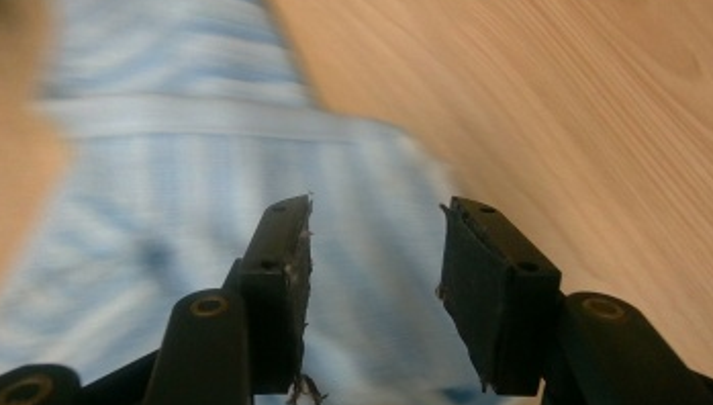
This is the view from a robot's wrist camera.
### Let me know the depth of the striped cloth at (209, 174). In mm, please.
I'd estimate 196 mm.

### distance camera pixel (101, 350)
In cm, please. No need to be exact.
Depth: 18 cm.

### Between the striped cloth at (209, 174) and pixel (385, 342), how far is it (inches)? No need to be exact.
About 4 in, straight-line.

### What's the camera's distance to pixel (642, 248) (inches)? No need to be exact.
8 in or so.

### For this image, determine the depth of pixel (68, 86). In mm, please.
Its depth is about 203 mm.

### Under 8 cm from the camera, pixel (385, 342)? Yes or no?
no

